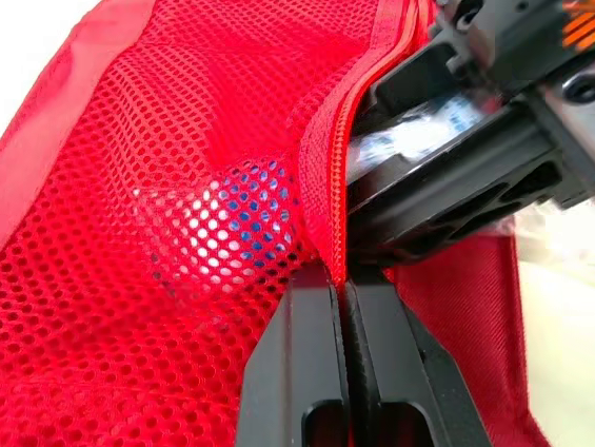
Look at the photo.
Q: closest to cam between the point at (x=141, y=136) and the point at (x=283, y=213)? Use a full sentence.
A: Between the point at (x=141, y=136) and the point at (x=283, y=213), the one that comes first in depth is the point at (x=283, y=213).
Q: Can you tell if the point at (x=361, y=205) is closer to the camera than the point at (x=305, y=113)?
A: yes
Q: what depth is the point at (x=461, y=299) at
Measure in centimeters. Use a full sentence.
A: The camera sees the point at (x=461, y=299) at a depth of 12.6 centimetres.
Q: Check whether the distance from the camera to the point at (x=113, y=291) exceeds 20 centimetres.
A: no
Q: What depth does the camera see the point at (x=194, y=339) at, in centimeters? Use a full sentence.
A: The camera depth at the point at (x=194, y=339) is 10.3 centimetres.
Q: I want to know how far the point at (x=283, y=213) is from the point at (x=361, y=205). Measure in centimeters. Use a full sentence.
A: The vector from the point at (x=283, y=213) to the point at (x=361, y=205) has a length of 2.3 centimetres.
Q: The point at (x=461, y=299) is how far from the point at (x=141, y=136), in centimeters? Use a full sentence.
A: From the point at (x=141, y=136) to the point at (x=461, y=299) it is 11.6 centimetres.
